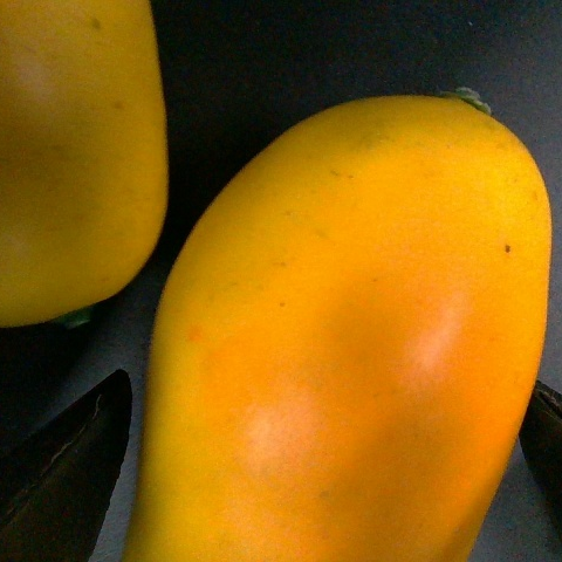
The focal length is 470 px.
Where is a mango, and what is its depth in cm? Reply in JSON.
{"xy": [354, 340], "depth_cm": 5.9}
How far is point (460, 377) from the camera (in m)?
0.061
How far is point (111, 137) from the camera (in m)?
0.064
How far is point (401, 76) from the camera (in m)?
0.104
